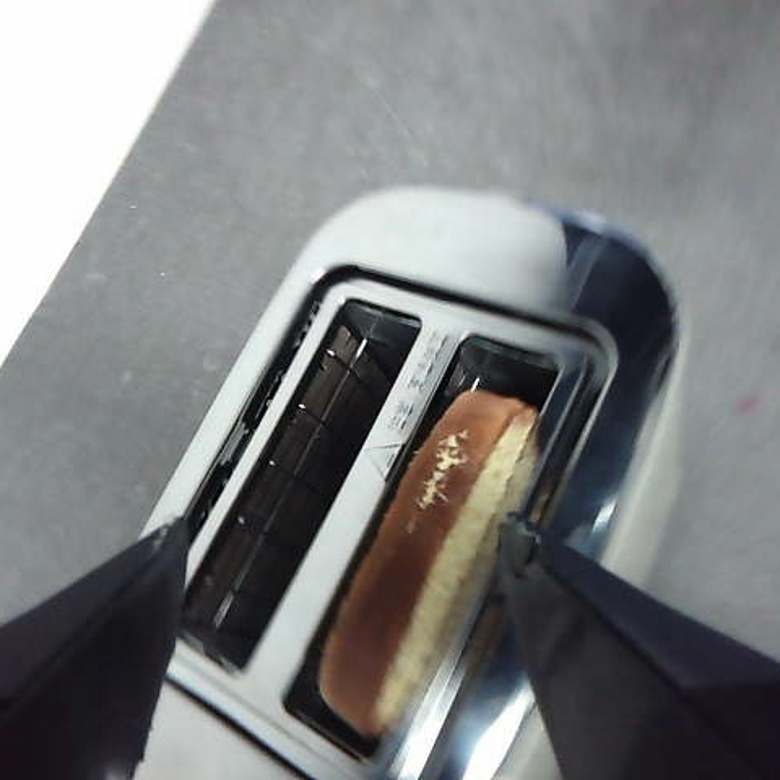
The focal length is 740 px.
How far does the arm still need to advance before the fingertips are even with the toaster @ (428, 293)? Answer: About 15.7 centimeters
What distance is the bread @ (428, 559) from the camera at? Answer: About 19.8 centimeters
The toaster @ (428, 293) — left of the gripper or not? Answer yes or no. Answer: No
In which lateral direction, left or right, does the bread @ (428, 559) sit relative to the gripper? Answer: Right
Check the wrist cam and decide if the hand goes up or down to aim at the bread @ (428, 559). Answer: Down
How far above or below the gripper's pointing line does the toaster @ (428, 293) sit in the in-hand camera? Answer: Up 0.9 centimeters
